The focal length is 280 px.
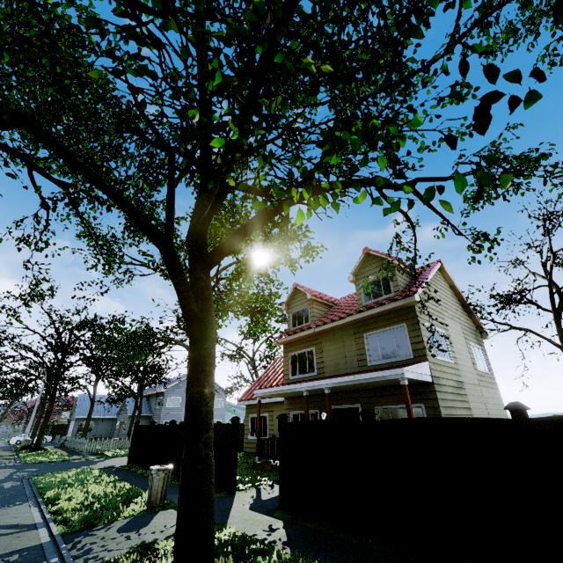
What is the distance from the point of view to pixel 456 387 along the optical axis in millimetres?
11172

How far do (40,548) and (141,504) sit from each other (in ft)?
9.62

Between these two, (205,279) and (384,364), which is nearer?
(205,279)

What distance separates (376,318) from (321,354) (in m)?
3.51

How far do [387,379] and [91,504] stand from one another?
31.9ft

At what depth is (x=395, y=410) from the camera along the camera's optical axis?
1077 centimetres

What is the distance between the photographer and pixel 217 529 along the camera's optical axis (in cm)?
607

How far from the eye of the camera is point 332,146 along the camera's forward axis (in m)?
3.00

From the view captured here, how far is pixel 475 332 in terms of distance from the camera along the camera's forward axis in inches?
614

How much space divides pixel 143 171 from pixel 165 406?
38.3 meters

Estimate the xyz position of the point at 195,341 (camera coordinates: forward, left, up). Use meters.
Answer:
(5.83, 1.78, -1.25)

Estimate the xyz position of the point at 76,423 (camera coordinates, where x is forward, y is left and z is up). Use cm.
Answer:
(4153, 3018, -2096)

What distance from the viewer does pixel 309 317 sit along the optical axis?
1569 cm

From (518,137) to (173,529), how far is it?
49.1ft

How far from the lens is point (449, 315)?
1374 centimetres

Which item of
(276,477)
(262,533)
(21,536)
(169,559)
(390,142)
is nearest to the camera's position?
(390,142)

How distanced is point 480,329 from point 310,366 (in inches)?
399

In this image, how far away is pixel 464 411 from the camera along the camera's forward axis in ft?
35.6

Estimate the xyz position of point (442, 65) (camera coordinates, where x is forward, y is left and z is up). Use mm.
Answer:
(6449, -3698, 4948)

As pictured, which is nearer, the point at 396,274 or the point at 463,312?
the point at 396,274

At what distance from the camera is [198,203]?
7.21 m

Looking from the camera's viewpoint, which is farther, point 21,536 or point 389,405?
point 389,405

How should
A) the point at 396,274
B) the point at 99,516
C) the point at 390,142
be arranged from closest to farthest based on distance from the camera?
the point at 390,142, the point at 99,516, the point at 396,274
